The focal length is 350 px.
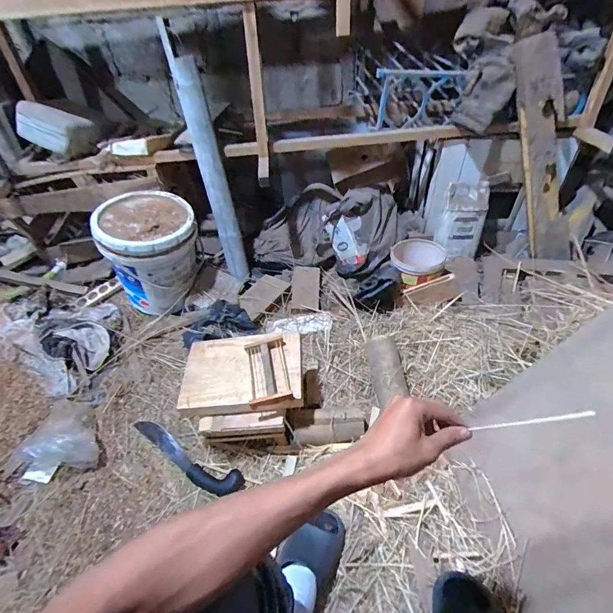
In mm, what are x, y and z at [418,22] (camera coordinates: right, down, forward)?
(443, -1131, 1407)

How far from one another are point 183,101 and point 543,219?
1.179 meters

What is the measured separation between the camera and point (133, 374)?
1.051m

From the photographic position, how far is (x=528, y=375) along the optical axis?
711 millimetres

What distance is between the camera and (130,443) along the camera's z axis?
0.917 meters

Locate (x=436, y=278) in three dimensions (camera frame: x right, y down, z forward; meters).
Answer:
(0.409, -0.089, 1.113)

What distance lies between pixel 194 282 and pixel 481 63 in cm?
114.0

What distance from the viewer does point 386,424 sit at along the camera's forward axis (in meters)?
0.364

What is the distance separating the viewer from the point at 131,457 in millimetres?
901

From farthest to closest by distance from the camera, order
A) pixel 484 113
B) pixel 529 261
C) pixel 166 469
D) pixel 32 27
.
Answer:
pixel 32 27, pixel 529 261, pixel 484 113, pixel 166 469

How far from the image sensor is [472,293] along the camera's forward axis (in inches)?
46.55

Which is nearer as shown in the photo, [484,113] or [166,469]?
[166,469]

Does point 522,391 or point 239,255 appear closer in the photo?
point 522,391

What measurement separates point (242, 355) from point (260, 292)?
0.408m

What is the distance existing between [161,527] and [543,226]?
1338 mm

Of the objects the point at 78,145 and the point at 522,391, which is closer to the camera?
the point at 522,391

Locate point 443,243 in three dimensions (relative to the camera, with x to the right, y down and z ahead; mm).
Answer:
(507, -234, 1309)

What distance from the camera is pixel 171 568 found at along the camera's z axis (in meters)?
0.279

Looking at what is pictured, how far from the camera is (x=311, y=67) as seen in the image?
1447 mm

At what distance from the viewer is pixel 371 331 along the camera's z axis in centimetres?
108.6

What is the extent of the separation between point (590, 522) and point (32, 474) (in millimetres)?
1155

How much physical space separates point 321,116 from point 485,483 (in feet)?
4.793

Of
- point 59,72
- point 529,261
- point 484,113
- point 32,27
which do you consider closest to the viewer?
point 484,113
